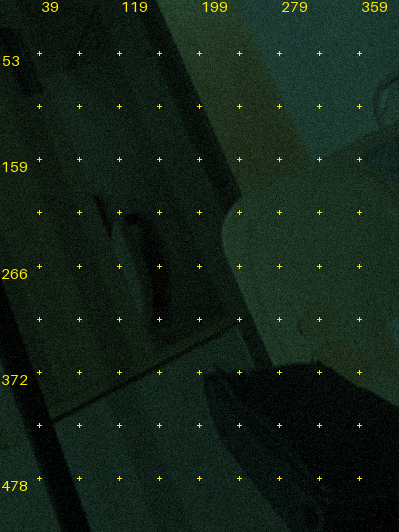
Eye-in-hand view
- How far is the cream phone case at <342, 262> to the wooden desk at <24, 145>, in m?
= 1.29
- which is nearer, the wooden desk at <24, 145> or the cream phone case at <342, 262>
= cream phone case
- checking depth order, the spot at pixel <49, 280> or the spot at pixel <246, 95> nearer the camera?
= spot at pixel <246, 95>
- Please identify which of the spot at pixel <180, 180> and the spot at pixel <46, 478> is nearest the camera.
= spot at pixel <46, 478>
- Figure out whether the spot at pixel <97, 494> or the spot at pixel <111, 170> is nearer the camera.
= spot at pixel <97, 494>
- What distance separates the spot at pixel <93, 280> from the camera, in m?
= 1.31
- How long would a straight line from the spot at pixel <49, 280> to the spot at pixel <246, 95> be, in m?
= 1.02
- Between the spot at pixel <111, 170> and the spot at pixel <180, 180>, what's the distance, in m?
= 0.47
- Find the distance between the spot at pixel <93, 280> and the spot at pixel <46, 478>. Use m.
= 0.54
